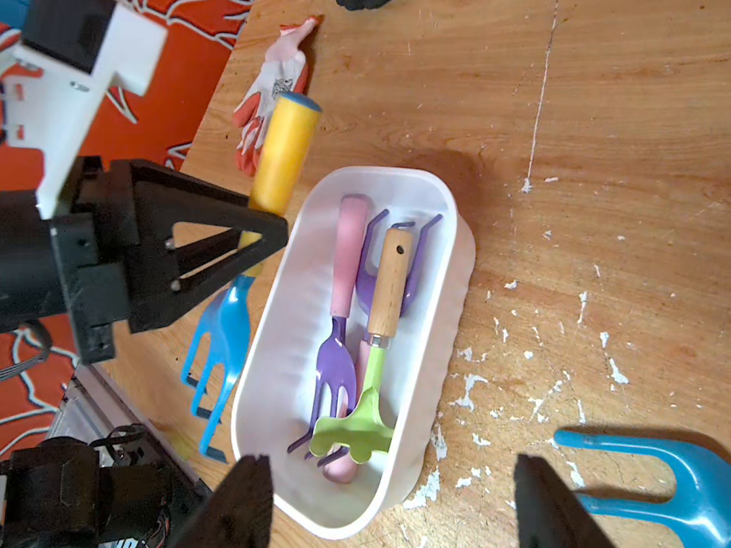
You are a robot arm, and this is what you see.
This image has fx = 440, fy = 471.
How far into the scene is pixel (575, 9), counting from the camera?
A. 35cm
B. 59cm

A

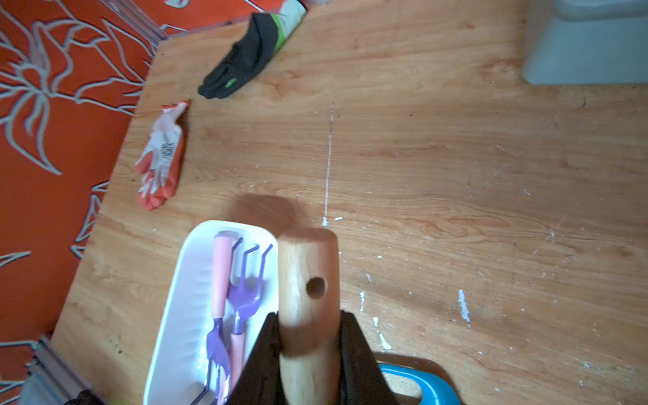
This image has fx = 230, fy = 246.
How far into the scene is pixel (520, 176), counting from the camera?
A. 24cm
B. 47cm

A

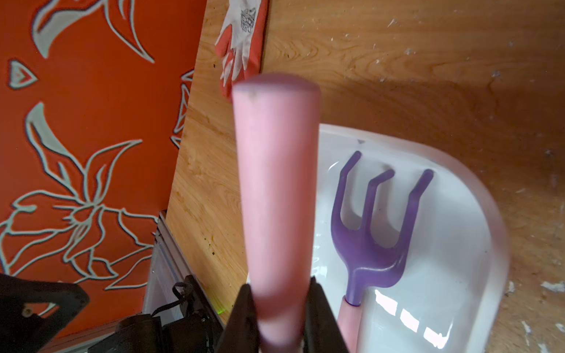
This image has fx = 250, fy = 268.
How far into the scene is pixel (514, 318), counting from the camera?
A. 2cm
B. 15cm
C. 4cm
D. 8cm

B

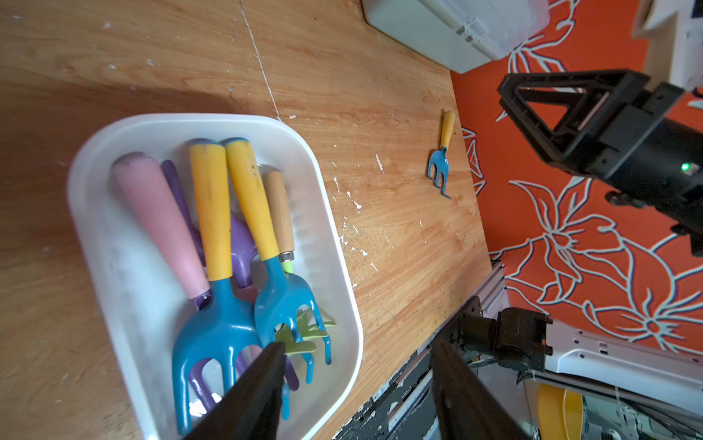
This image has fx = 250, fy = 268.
How far into the scene is pixel (429, 144), counting from the camera?
A. 99cm
B. 29cm
C. 183cm
D. 53cm

D

